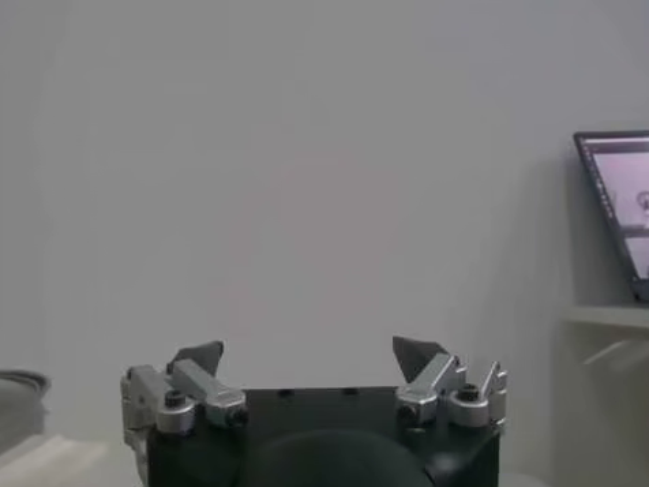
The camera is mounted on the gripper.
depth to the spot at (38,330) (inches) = 21
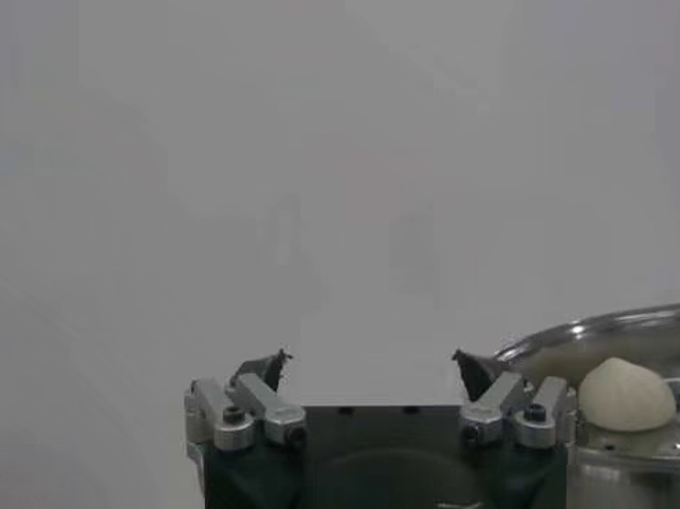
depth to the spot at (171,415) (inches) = 24
